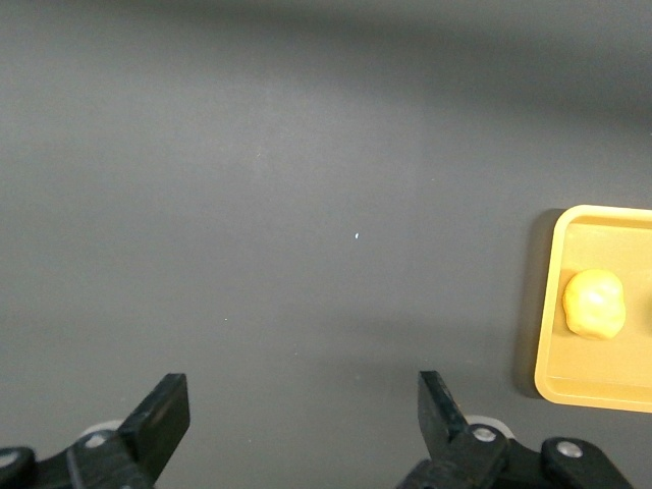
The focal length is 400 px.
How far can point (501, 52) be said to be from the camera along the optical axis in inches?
20.24

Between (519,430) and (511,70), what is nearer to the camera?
(511,70)

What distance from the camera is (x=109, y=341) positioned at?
569 millimetres

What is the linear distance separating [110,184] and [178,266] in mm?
149

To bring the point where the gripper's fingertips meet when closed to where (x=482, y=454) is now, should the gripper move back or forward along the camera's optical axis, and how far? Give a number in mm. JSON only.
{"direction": "back", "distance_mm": 67}

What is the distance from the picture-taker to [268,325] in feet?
1.82

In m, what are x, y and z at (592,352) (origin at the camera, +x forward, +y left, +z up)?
(0.534, -0.360, -0.142)

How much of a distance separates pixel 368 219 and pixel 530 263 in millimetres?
228

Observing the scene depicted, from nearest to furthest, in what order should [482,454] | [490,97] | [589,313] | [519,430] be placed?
[482,454] → [589,313] → [490,97] → [519,430]

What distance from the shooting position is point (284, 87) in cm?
53.0

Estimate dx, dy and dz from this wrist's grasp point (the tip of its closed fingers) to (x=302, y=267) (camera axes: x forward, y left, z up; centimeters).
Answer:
(38.3, 2.7, 3.7)

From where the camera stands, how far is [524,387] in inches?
21.54

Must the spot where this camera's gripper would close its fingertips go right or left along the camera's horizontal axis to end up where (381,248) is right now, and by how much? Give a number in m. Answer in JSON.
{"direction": "right", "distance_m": 0.082}

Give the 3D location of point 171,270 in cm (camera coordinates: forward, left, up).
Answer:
(55.6, 22.2, -3.1)

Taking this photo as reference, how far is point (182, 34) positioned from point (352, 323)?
45.8cm

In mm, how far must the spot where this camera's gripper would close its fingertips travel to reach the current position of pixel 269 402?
438

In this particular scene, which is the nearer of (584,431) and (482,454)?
(482,454)

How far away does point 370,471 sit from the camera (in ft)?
1.86

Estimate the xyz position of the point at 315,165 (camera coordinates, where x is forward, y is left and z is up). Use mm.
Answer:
(536, 19, 113)

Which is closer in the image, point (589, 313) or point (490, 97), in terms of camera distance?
point (589, 313)

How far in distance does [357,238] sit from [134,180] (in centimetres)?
32.0

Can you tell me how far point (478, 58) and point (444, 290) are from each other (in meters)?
0.31

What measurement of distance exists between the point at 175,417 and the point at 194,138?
1.547 feet

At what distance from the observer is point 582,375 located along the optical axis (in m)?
0.54

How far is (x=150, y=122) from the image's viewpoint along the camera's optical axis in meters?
0.54

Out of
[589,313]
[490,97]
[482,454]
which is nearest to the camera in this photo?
[482,454]

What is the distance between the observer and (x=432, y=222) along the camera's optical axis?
1.754 ft
